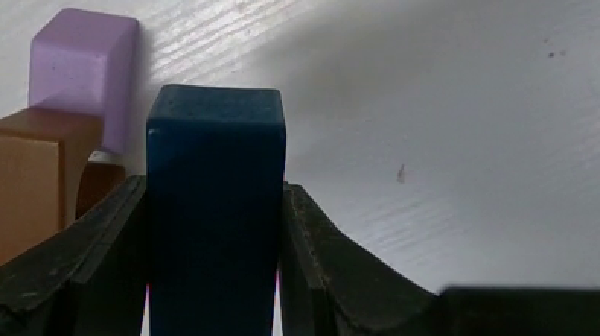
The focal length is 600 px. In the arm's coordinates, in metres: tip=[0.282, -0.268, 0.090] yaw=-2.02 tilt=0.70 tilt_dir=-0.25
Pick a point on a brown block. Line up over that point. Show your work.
Brown block: at (32, 152)
Where the gripper would land: (213, 193)
Offset right in the image ≈ -0.061 m
Offset up in the image ≈ 0.002 m
Image right, in the arm's axes = (cos(yaw), sin(yaw)) = (cos(-2.02), sin(-2.02)) = (-0.434, -0.901)
Image up, in the arm's axes = (-sin(yaw), cos(yaw)) = (0.901, -0.434)
Move = offset right * image right + offset up * image up = -0.061 * (-0.434, -0.901) + 0.002 * (0.901, -0.434) = (0.028, 0.054) m
Goal = tip + move = (0.282, -0.268) + (0.028, 0.054) = (0.310, -0.214) m
Distance to move = sqrt(0.028^2 + 0.054^2) = 0.061 m
Lined up before moving (within 0.02 m)? 0.061 >= 0.02, so no
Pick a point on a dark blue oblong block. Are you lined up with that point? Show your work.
Dark blue oblong block: at (215, 140)
Where the gripper would land: (213, 193)
Offset right in the image ≈ 0.005 m
Offset up in the image ≈ 0.018 m
Image right, in the arm's axes = (cos(yaw), sin(yaw)) = (cos(-2.02), sin(-2.02)) = (-0.434, -0.901)
Image up, in the arm's axes = (-sin(yaw), cos(yaw)) = (0.901, -0.434)
Move = offset right * image right + offset up * image up = 0.005 * (-0.434, -0.901) + 0.018 * (0.901, -0.434) = (0.014, -0.012) m
Goal = tip + move = (0.282, -0.268) + (0.014, -0.012) = (0.296, -0.280) m
Distance to move = sqrt(0.014^2 + (-0.012)^2) = 0.018 m
Lined up (within 0.02 m)? 0.018 < 0.02, so yes
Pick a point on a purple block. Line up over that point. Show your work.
Purple block: at (82, 52)
Where the gripper would land: (213, 193)
Offset right in the image ≈ -0.055 m
Offset up in the image ≈ 0.030 m
Image right, in the arm's axes = (cos(yaw), sin(yaw)) = (cos(-2.02), sin(-2.02)) = (-0.434, -0.901)
Image up, in the arm's axes = (-sin(yaw), cos(yaw)) = (0.901, -0.434)
Move = offset right * image right + offset up * image up = -0.055 * (-0.434, -0.901) + 0.030 * (0.901, -0.434) = (0.051, 0.037) m
Goal = tip + move = (0.282, -0.268) + (0.051, 0.037) = (0.333, -0.231) m
Distance to move = sqrt(0.051^2 + 0.037^2) = 0.063 m
Lined up before moving (within 0.02 m)? 0.063 >= 0.02, so no
